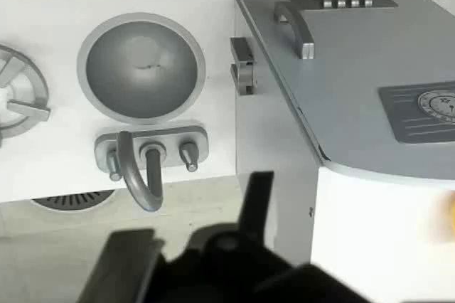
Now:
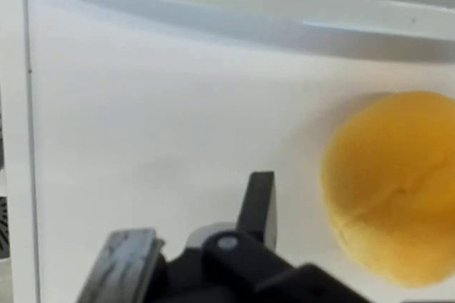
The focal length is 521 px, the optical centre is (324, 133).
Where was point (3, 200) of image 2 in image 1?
hidden
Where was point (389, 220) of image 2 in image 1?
out of view
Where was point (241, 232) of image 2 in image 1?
on the gripper
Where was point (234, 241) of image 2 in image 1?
on the gripper
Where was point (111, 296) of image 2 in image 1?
on the gripper
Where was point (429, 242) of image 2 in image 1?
out of view
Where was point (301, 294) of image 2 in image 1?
on the gripper
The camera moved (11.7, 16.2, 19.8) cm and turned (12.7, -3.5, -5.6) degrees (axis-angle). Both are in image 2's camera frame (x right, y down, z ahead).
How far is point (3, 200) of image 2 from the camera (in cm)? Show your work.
In image 1: hidden, so can't triangulate
Depth ≈ 100.9 cm
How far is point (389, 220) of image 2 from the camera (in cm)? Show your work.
In image 1: out of view, so can't triangulate
Depth ≈ 17.0 cm
